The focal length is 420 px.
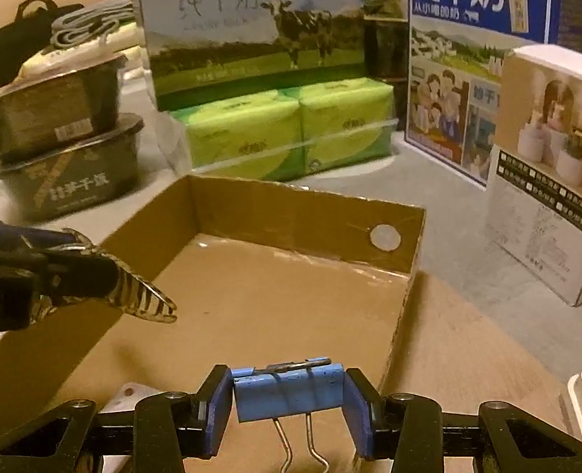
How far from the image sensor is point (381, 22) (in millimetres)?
532

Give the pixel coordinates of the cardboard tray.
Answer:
[404,273]

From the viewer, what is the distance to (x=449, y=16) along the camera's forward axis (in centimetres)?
43.1

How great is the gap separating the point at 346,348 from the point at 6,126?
0.425 meters

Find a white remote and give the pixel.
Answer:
(127, 397)

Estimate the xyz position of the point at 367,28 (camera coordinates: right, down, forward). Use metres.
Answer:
(0.104, -0.287, 0.537)

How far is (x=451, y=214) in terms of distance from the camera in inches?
16.70

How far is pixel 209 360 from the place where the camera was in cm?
27.8

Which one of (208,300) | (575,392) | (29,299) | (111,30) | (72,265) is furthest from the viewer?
(111,30)

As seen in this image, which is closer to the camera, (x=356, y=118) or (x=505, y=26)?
(x=505, y=26)

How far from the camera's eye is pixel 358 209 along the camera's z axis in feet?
1.086

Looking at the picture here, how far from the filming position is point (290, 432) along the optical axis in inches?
9.07

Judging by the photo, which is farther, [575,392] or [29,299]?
[575,392]

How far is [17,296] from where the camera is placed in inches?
4.49

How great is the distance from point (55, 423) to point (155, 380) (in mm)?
202

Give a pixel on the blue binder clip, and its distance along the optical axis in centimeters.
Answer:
(288, 392), 12.9 centimeters

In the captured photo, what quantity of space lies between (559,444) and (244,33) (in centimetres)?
48.0

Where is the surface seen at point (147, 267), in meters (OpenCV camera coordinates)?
(-0.118, 0.024, 0.342)

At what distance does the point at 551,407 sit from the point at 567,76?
0.232m

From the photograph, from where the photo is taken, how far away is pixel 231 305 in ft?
1.064
